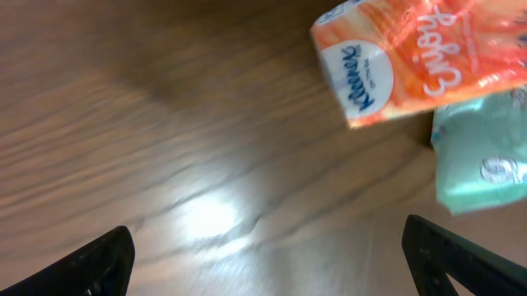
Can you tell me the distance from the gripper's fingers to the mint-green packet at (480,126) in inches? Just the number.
4.8
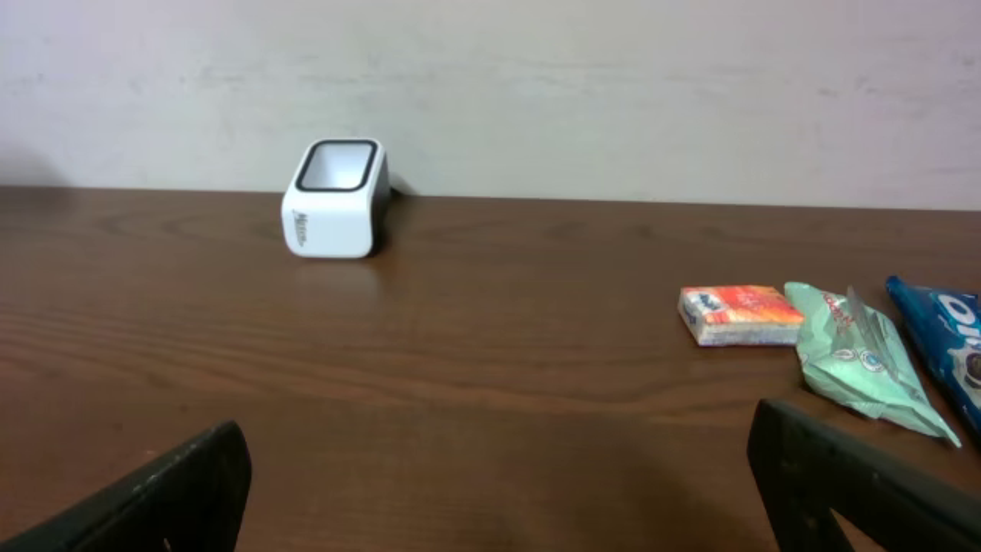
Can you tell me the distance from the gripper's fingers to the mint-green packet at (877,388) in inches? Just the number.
12.5
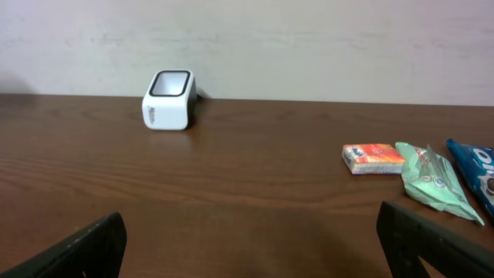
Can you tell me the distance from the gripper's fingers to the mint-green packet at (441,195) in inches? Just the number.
12.5
